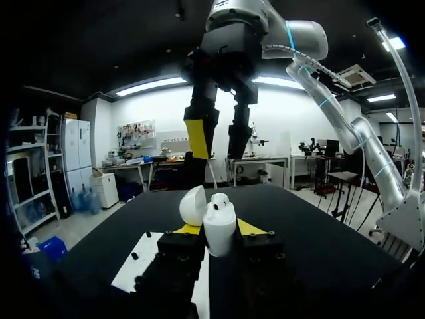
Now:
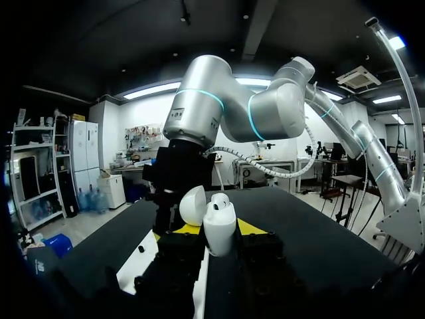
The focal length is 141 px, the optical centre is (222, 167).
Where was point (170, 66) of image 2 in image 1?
[163, 63]
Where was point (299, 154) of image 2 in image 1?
[293, 151]
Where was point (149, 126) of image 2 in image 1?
[141, 123]
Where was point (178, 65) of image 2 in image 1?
[171, 61]
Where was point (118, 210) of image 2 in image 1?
[112, 209]
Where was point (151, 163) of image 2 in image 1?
[143, 161]
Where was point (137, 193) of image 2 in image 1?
[130, 191]
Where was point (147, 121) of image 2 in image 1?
[139, 118]
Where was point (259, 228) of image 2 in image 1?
[259, 227]
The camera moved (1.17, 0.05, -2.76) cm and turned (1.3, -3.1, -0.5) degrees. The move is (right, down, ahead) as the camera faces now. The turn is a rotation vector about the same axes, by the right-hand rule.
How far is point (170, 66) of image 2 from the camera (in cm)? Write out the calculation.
Match in image 1: (163, 63)
Lens distortion: too large to triangulate
Depth by eye ≈ 239.5 cm
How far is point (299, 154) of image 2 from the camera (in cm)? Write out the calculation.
Match in image 1: (293, 151)
Lens distortion: too large to triangulate
Depth by eye ≈ 303.8 cm
